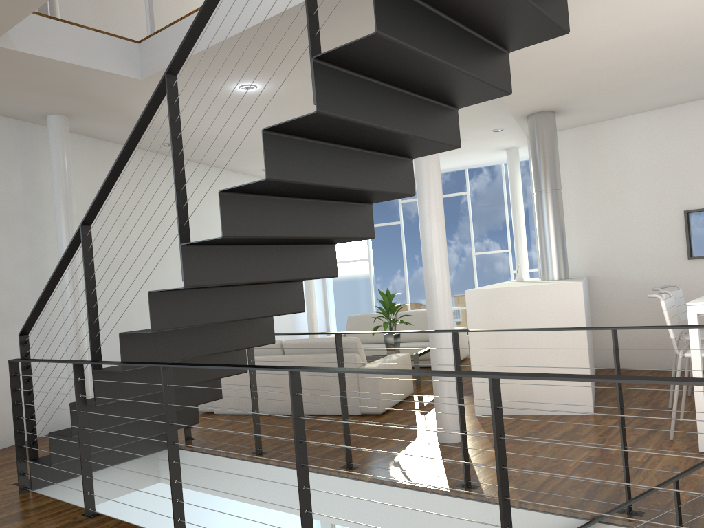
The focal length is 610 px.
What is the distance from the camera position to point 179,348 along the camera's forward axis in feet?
9.40

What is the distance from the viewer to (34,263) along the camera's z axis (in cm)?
466

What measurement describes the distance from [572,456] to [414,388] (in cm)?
231

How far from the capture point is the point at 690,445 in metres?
3.07

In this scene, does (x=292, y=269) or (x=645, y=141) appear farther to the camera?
(x=645, y=141)

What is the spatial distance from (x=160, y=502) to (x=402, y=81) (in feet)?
15.9

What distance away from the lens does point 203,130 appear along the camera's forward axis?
17.6 feet

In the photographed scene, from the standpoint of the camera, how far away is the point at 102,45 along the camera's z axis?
3798 millimetres

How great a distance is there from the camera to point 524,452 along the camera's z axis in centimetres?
320

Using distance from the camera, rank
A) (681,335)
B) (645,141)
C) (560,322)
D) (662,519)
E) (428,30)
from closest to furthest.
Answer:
(428,30) < (662,519) < (681,335) < (560,322) < (645,141)

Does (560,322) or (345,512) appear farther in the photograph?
(560,322)

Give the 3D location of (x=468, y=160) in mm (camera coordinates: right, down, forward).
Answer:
(1506, -1543, 7874)

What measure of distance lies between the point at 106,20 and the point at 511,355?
4.62 m

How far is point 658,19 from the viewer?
10.5 ft

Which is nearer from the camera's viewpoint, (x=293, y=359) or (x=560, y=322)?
(x=560, y=322)

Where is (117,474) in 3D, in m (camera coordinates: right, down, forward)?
(-1.49, 1.24, 3.88)

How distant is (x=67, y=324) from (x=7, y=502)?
5.67 ft

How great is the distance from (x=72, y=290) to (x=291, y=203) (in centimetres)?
283

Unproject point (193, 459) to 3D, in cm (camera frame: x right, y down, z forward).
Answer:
(-100, 114, 386)

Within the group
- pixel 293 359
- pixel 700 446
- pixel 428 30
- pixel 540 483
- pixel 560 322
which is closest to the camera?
pixel 428 30

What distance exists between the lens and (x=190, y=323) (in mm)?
2631

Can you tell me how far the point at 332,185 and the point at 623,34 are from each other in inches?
84.6

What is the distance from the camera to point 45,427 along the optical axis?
4636 mm
